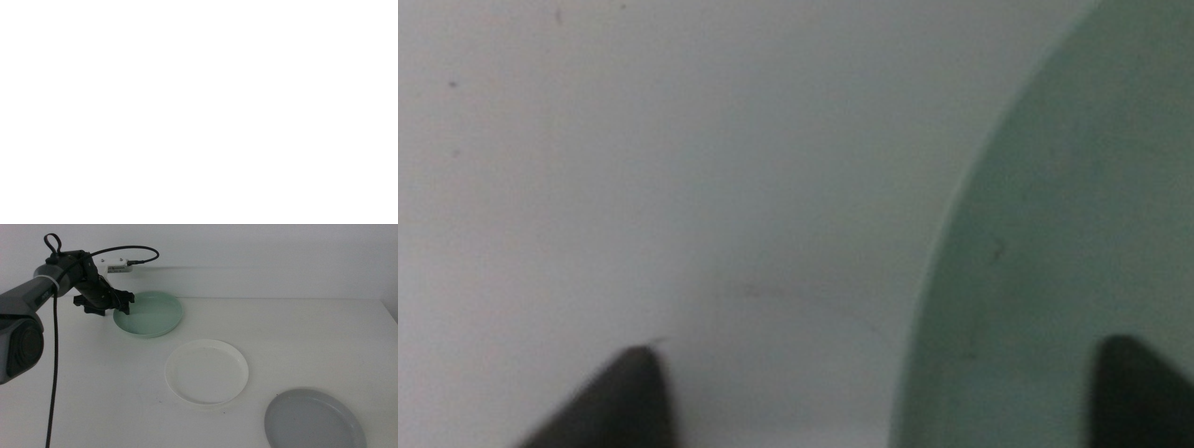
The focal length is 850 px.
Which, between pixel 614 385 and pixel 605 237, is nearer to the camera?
pixel 614 385

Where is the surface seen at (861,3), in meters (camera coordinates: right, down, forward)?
(0.011, -0.037, 0.139)

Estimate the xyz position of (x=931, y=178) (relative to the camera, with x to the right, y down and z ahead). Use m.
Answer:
(0.022, -0.007, 0.137)

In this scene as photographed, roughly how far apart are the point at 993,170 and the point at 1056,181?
0.011 metres

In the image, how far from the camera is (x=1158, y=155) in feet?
0.449

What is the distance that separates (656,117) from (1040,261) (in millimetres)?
66

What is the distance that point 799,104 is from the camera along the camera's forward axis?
13.8 cm

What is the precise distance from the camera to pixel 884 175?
0.137 m

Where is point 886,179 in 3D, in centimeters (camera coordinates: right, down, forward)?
(1.5, -0.7, 13.7)

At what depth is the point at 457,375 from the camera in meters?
0.134

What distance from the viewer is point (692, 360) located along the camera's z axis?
13.4cm

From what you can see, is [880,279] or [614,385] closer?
[614,385]

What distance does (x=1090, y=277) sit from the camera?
135 millimetres

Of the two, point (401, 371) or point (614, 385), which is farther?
point (401, 371)

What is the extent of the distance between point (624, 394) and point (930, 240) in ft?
0.181

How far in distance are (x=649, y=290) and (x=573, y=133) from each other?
28 millimetres

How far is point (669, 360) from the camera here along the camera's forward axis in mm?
135

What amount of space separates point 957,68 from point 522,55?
70 millimetres

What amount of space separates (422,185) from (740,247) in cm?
5.0

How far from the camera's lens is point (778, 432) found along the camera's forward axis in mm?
133

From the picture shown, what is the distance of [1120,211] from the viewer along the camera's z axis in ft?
0.447
